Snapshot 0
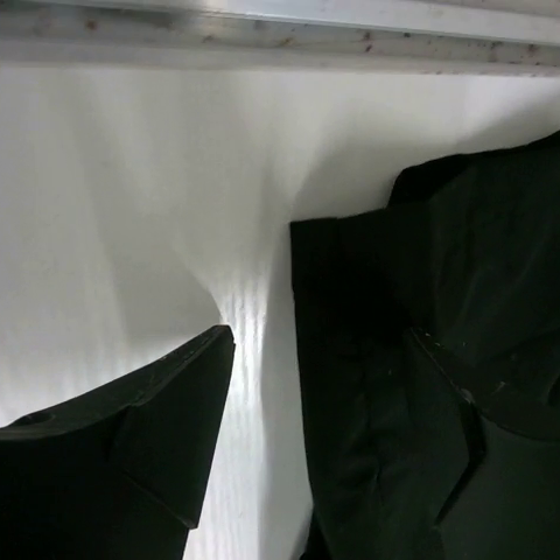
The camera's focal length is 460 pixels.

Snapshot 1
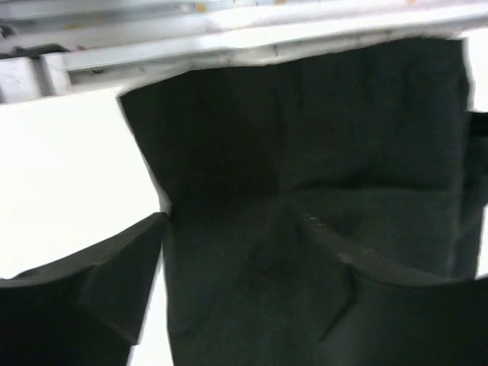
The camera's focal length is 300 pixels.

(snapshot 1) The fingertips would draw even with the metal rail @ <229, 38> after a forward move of 0.118 m.
